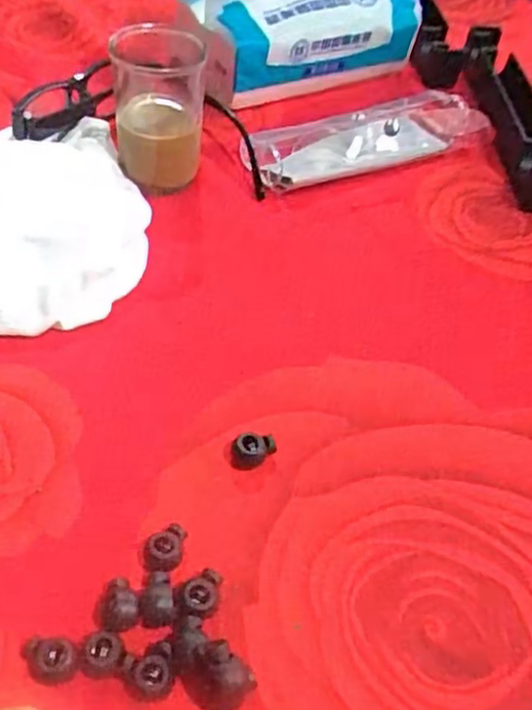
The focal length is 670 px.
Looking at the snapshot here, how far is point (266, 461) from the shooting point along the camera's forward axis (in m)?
0.29

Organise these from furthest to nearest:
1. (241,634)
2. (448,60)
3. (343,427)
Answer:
(448,60), (343,427), (241,634)

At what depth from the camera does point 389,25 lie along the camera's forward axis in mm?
493

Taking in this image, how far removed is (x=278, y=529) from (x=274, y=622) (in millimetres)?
38

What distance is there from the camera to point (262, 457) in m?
0.29

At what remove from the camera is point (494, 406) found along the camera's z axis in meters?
0.33

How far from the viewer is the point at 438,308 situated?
365 mm

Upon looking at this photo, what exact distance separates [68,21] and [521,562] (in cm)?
50.3

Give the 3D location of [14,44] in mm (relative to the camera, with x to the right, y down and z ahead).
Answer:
(-189, -233, 505)

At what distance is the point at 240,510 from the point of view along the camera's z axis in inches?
11.01

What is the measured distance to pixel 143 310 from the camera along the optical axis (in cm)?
34.7

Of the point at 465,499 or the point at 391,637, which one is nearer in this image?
the point at 391,637

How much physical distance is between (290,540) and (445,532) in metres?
0.07

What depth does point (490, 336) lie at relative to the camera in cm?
35.7

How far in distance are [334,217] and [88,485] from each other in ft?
0.73

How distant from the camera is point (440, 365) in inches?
13.45

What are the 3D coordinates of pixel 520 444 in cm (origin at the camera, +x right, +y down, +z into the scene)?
(11.7, 4.1, 31.5)

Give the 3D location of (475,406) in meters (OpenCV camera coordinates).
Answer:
(0.100, 0.025, 0.327)

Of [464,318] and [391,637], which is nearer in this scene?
[391,637]

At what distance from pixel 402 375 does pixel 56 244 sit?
0.18 meters

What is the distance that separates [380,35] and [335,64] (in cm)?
3.9

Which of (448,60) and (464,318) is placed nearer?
(464,318)

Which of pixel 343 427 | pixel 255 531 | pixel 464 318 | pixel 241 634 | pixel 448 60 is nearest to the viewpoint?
pixel 241 634
